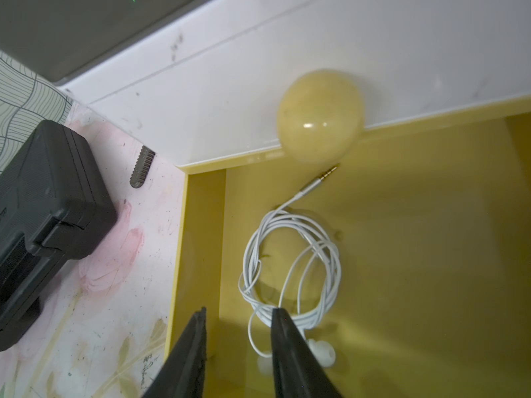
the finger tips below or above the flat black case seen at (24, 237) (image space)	below
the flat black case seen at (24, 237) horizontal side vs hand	left
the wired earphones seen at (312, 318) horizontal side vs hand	right
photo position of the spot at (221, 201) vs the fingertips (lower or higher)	higher
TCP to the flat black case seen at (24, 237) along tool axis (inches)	5
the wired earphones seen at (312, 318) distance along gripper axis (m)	0.03
